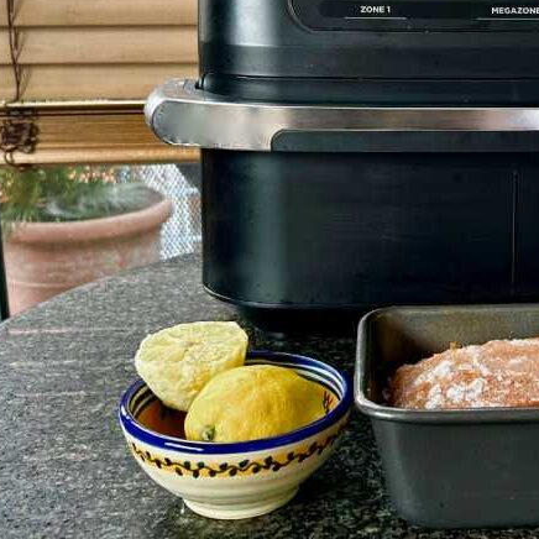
From this vantage point, how far off is the lemon at (254, 404) (centimetres)? Roughly is fine. Tell me briefly. -> 94 cm from the camera.
What's the range from the camera to the ceramic bowl at (235, 462) (centimetres)? Roughly is fine. Tell me briefly. -> 91 cm, roughly.
What's the 3D distance the halved lemon at (189, 359) to the lemon at (254, 404) (centimetres)? Roughly is fine. Tell me briefly. -> It comes to 8 cm.
